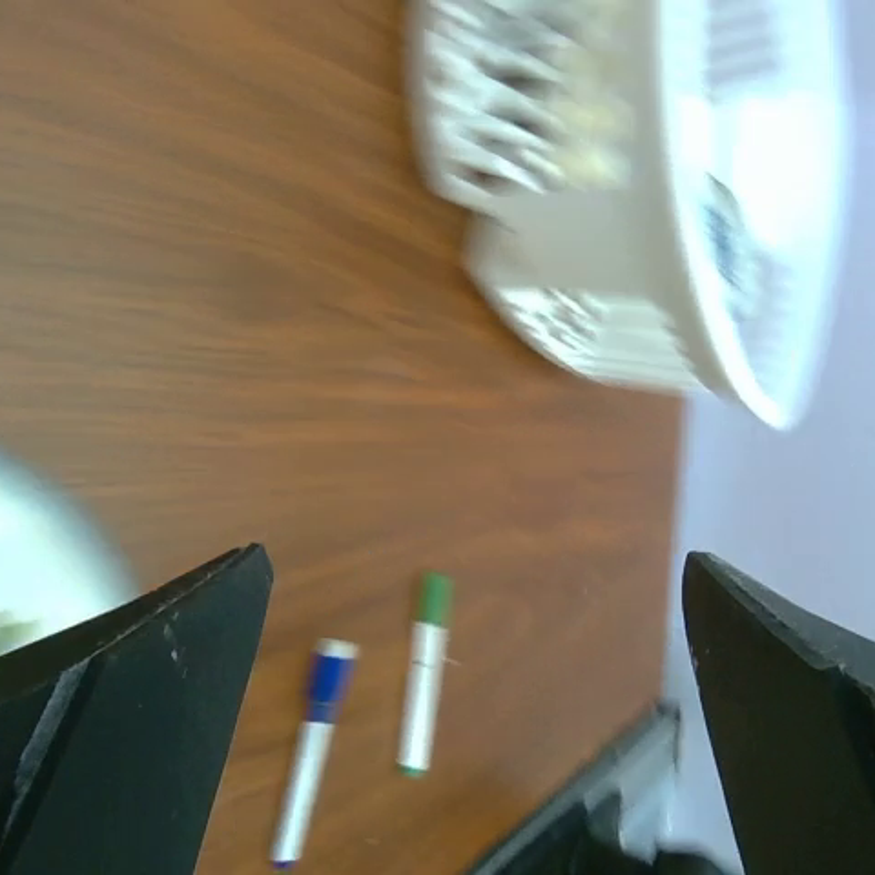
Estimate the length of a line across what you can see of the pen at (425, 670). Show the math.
Physical size ≈ 12.3 cm
Edge pixels: (413, 775), (436, 574)
Apparent size = √((436 − 413)² + (775 − 574)²) = 202 px
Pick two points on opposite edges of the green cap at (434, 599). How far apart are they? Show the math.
Physical size ≈ 3.1 cm
Edge pixels: (431, 624), (439, 574)
Apparent size = √((439 − 431)² + (624 − 574)²) = 51 px
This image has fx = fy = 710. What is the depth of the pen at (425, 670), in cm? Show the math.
Distance from the camera = focal length × physical size / apparent size = 710 × 12.3 / 202 = 43.2 cm
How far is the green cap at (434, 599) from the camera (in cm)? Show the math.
Distance from the camera = focal length × physical size / apparent size = 710 × 3.1 / 51 = 43.2 cm
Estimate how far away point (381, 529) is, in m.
0.397
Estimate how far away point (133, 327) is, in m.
0.268
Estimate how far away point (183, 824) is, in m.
0.107
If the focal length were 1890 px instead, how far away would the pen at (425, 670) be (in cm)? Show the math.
Distance from the camera = focal length × physical size / apparent size = 1890 × 12.3 / 202 = 115.1 cm
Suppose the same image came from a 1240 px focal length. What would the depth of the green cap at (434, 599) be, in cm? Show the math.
Distance from the camera = focal length × physical size / apparent size = 1240 × 3.1 / 51 = 75.4 cm
